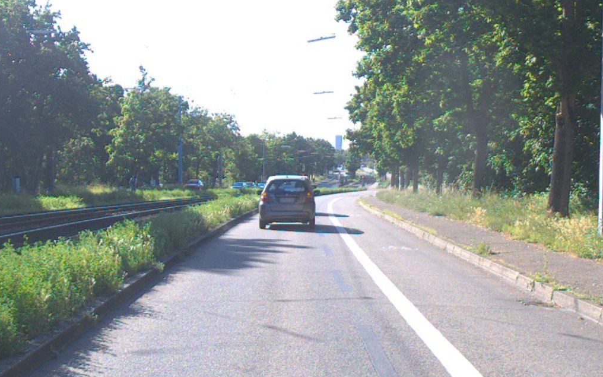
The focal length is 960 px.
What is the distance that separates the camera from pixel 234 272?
1504cm

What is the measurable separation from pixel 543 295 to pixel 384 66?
22.5 metres

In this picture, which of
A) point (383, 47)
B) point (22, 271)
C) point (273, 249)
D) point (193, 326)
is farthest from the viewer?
point (383, 47)

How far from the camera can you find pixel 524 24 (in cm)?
2270

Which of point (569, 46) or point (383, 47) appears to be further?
point (383, 47)

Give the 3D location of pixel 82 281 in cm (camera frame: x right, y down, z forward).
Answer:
(-235, 95, 1035)

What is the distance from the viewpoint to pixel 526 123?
40.9 m

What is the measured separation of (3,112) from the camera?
5738cm

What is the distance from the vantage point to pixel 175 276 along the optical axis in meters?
14.4

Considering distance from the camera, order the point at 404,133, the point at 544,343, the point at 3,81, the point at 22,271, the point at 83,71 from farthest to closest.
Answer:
the point at 83,71 > the point at 3,81 > the point at 404,133 > the point at 544,343 > the point at 22,271

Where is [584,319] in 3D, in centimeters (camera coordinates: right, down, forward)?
(320, 141, 1083)

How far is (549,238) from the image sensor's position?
20.4 metres

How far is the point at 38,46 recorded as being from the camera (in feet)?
187

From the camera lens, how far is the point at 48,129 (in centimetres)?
5972

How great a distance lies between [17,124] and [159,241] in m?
42.2

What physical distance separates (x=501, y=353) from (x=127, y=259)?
21.6 ft

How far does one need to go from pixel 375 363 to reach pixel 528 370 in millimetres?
1227

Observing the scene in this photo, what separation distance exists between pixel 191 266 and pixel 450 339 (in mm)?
7754

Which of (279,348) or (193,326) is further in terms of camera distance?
(193,326)

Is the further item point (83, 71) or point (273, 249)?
point (83, 71)

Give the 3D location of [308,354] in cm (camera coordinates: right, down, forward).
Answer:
(6, 135, 816)

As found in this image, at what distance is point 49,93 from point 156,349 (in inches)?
1944

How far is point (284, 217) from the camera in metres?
27.4
